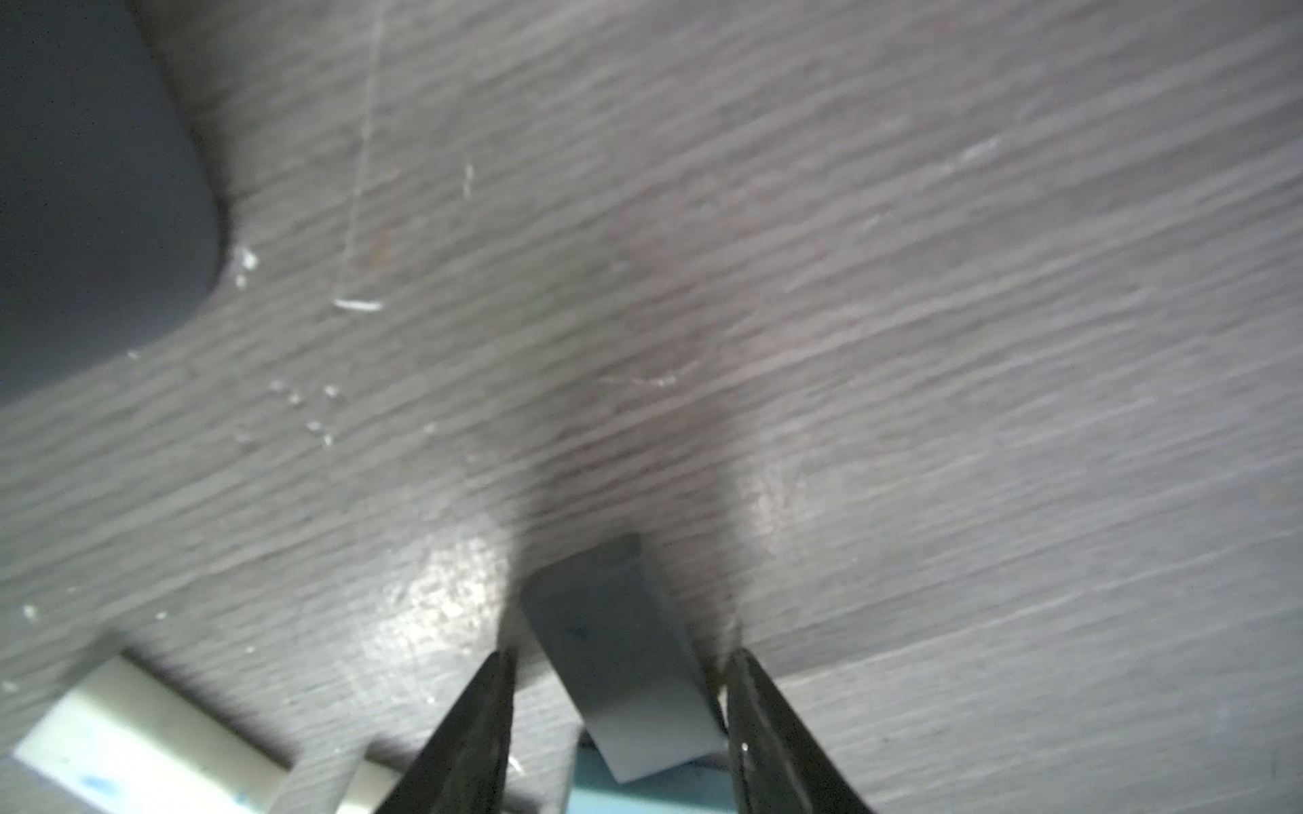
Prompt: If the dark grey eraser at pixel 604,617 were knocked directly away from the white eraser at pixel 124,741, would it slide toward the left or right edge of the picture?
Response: Right.

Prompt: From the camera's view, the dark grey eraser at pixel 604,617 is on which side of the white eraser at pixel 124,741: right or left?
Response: Right.

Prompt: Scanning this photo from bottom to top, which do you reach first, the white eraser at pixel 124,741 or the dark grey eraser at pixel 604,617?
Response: The white eraser.

